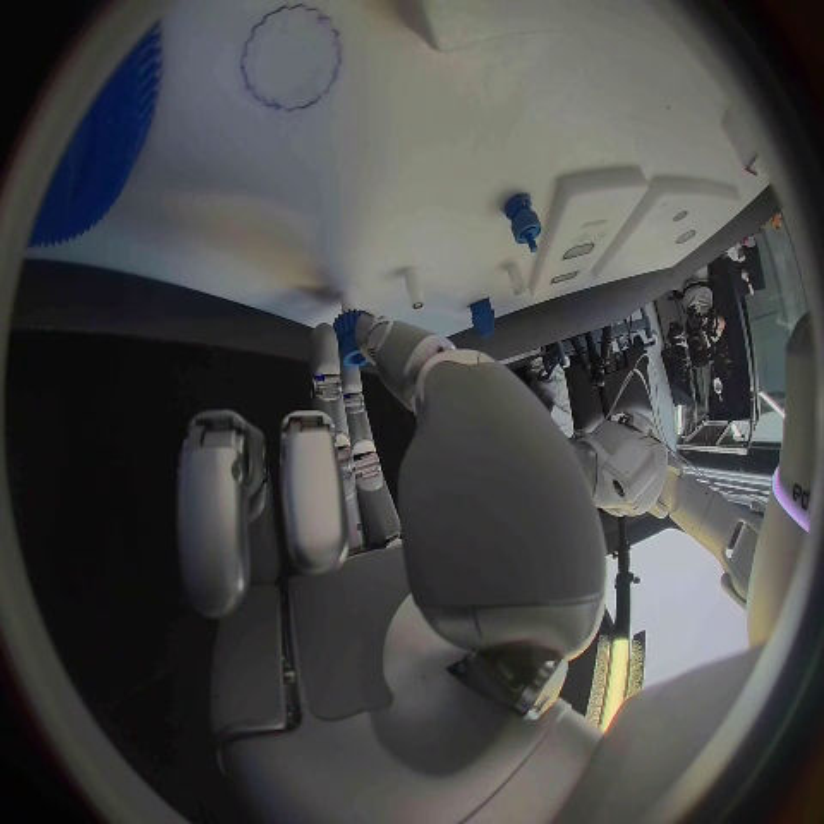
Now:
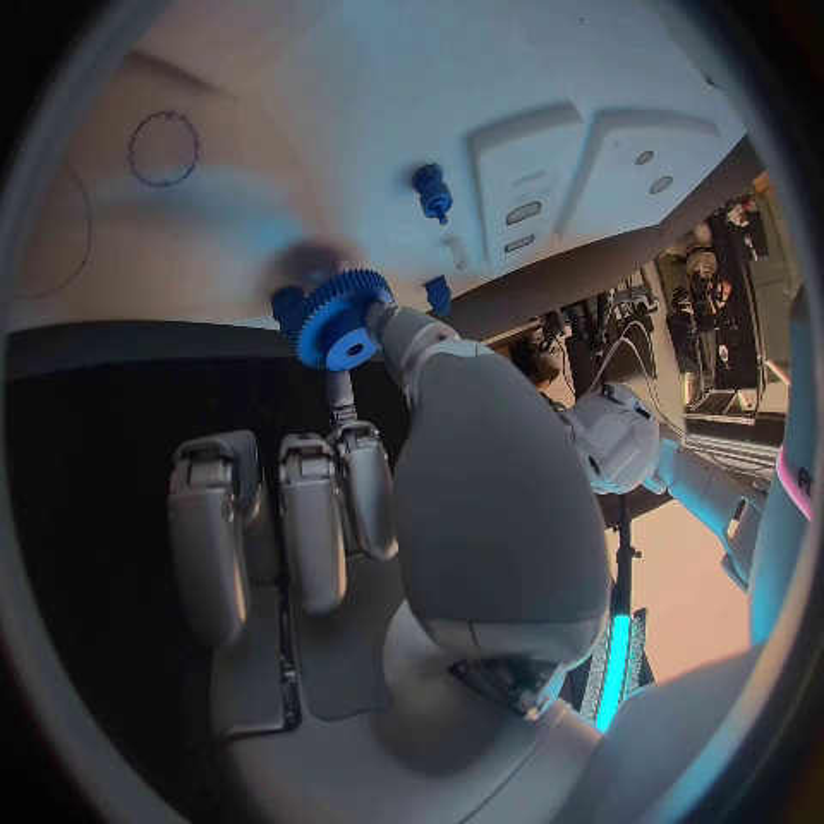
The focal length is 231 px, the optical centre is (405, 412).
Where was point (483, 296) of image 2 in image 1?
[509, 322]
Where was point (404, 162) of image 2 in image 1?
[502, 188]
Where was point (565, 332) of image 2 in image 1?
[564, 362]
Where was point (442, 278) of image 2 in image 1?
[486, 301]
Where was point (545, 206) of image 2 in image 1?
[596, 248]
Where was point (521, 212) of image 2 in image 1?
[577, 249]
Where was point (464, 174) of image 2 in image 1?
[545, 208]
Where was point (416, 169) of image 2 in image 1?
[510, 196]
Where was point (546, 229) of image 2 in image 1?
[589, 267]
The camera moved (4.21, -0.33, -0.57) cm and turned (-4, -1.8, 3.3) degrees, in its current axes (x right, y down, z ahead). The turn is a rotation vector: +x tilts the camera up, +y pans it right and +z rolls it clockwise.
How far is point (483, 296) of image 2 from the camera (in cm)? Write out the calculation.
In image 1: (509, 322)
Lens distortion: too large to triangulate
Depth ~ 28.3 cm
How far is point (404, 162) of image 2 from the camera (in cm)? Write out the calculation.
In image 1: (502, 188)
Lens distortion: too large to triangulate
Depth ~ 7.5 cm
